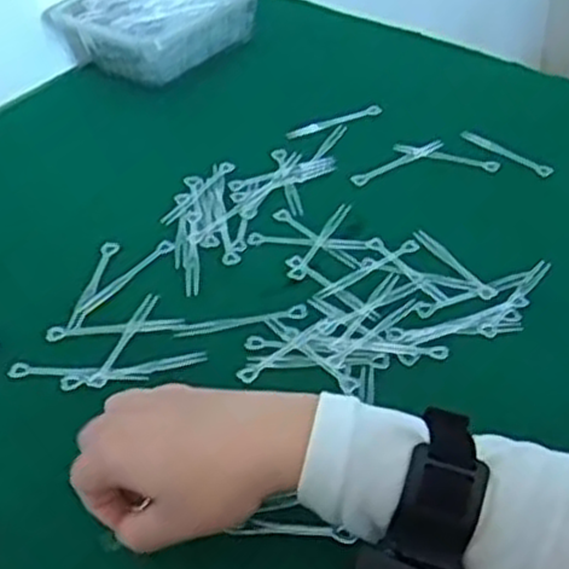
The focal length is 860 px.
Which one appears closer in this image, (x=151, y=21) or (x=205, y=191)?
(x=205, y=191)

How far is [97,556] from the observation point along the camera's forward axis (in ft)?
1.425

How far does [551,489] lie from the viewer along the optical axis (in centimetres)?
36.2

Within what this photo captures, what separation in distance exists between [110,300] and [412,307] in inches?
7.87

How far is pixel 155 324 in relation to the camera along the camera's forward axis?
0.560 metres

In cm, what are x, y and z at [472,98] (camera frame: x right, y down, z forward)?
(15.7, -15.5, 71.5)

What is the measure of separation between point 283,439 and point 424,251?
260mm

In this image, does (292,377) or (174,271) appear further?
(174,271)

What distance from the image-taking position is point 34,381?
530mm

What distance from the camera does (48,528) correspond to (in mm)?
448

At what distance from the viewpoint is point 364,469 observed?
362 mm

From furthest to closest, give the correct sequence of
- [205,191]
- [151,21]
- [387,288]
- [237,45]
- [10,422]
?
[237,45] > [151,21] > [205,191] > [387,288] > [10,422]

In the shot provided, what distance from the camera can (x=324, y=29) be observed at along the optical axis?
0.829 m

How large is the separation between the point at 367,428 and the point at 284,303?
7.85 inches

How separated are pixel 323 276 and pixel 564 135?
0.250 m

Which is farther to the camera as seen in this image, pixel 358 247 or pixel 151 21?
pixel 151 21

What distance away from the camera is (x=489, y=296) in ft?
1.810

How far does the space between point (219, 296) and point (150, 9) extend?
0.306 metres

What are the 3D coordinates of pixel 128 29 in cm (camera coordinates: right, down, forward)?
(-12.8, -21.1, 74.8)

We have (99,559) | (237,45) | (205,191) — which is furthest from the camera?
(237,45)

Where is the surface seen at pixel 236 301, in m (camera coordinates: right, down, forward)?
(-0.031, 0.011, 0.569)

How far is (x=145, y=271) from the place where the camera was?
1.974 feet

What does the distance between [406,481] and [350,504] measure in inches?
1.06
